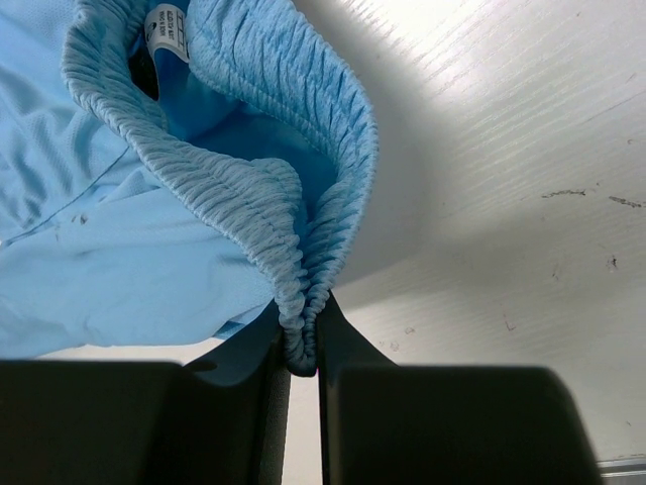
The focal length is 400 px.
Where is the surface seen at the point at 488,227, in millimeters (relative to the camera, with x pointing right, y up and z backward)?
(74, 9, -178)

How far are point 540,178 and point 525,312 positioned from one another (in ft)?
0.213

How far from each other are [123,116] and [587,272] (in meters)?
0.201

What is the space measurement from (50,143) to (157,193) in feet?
0.315

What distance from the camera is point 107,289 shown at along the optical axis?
0.273m

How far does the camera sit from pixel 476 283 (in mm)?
190

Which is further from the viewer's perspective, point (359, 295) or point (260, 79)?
point (359, 295)

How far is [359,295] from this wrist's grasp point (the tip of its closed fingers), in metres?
0.076

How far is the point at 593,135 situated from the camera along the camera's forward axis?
148 mm

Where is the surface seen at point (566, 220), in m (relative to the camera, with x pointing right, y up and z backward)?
(0.102, 0.012, -0.164)

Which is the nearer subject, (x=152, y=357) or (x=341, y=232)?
(x=341, y=232)

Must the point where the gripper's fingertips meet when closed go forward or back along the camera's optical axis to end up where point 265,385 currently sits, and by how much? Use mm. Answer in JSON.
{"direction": "back", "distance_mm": 81}

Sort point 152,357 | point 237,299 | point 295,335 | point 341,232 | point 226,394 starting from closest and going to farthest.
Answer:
point 226,394 < point 295,335 < point 341,232 < point 237,299 < point 152,357

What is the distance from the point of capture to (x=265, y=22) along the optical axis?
15.1 cm

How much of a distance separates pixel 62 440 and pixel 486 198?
0.570 feet

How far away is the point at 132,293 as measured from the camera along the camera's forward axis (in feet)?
0.857

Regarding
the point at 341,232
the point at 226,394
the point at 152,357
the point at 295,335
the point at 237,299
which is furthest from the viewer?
the point at 152,357

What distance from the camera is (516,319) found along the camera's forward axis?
0.190 m

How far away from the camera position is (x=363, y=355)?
0.271 feet

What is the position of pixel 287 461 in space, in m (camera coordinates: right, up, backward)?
(-0.029, -0.170, -0.314)

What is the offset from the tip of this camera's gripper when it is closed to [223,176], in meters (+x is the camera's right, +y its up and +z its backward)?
(-0.031, 0.044, 0.000)

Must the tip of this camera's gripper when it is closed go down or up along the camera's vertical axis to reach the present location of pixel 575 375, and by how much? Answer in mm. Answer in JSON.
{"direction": "down", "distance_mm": 45}

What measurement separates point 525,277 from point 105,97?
0.639ft

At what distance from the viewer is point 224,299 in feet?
0.717

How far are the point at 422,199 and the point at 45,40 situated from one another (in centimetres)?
23.1

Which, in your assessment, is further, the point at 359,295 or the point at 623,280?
the point at 359,295

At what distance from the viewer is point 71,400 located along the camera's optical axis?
0.032 metres
